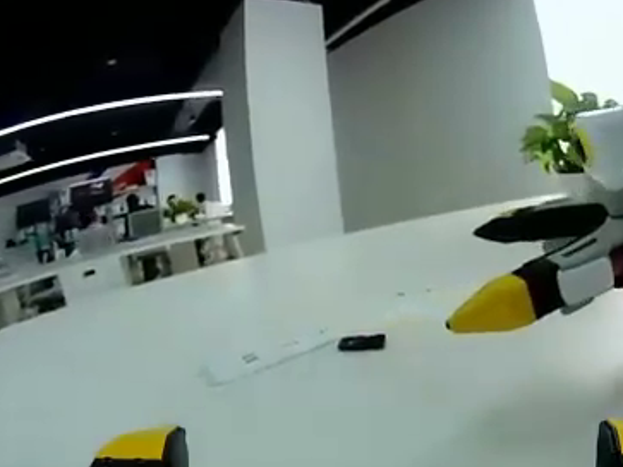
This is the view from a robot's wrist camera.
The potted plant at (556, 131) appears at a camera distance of 73 centimetres.
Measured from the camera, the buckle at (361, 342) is 31 centimetres away.
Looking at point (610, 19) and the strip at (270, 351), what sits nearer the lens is the strip at (270, 351).
